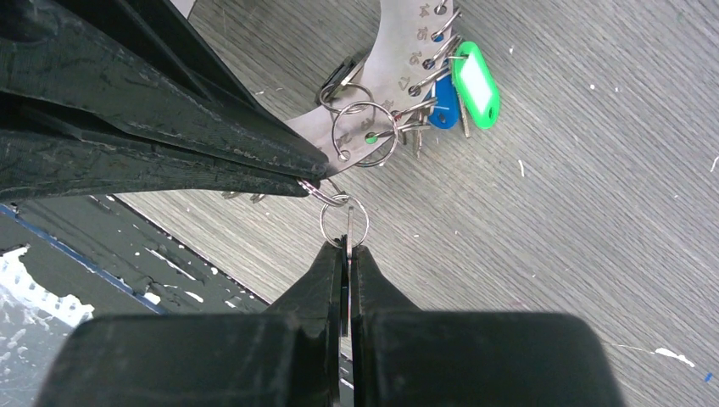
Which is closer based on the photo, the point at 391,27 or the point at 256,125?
the point at 256,125

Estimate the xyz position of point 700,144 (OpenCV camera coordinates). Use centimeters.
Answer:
(17.6, -3.2, 18.5)

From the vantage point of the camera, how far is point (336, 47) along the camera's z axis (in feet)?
0.617

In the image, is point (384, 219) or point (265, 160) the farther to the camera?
point (384, 219)

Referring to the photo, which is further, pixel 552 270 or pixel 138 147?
pixel 552 270

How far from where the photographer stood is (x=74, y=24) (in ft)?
0.199

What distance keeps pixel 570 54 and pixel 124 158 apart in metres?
0.194

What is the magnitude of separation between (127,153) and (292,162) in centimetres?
4.2

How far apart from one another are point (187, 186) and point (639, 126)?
213 mm

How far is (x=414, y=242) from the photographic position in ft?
0.738

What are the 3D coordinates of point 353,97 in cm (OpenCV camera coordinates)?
(0.0, -4.2, 13.9)

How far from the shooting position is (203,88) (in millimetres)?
95

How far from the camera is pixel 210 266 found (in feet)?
0.819

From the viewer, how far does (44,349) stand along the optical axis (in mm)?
295

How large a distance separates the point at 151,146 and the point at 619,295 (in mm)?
260

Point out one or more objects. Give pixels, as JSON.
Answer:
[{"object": "keyring", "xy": [398, 51]}]

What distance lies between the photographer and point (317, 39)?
0.187m

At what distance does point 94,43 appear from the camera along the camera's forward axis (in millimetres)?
64
